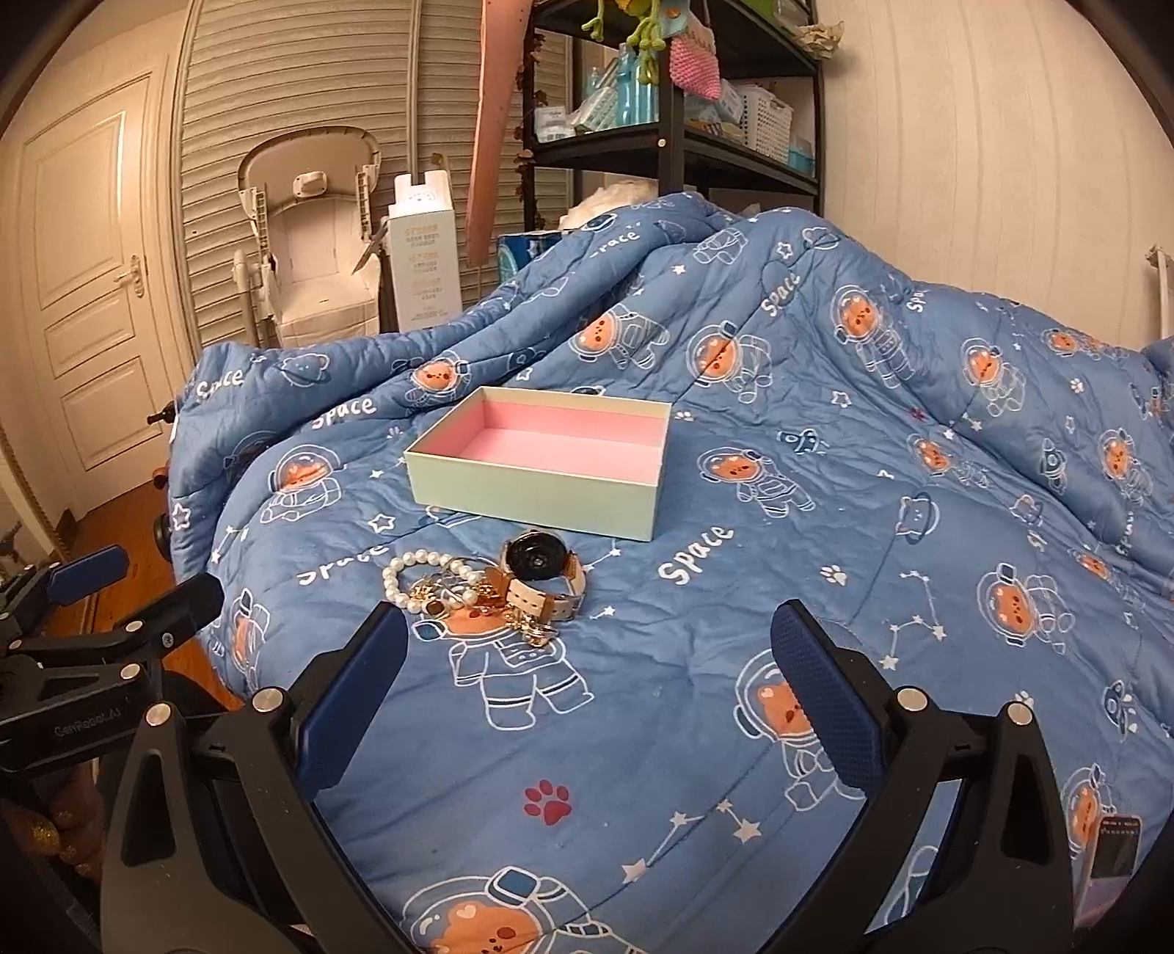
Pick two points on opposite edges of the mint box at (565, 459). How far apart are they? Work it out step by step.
Actual size ~ 21.8 cm
Endpoints: (419, 438), (662, 473)
Size in pixels = sqrt((662 - 419)**2 + (473 - 438)**2) = 246 px
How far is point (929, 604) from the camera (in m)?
0.251
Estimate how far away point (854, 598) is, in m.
0.268
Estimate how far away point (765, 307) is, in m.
0.480
